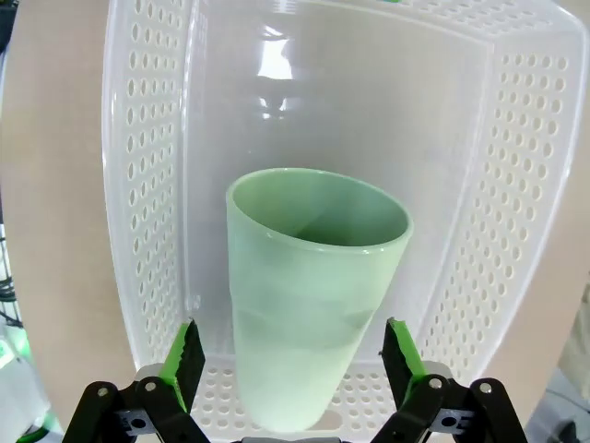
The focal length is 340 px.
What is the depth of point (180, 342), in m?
0.130
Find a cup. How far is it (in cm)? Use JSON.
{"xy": [314, 277], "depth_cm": 12.7}
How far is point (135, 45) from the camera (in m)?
0.115
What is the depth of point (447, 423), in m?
0.098
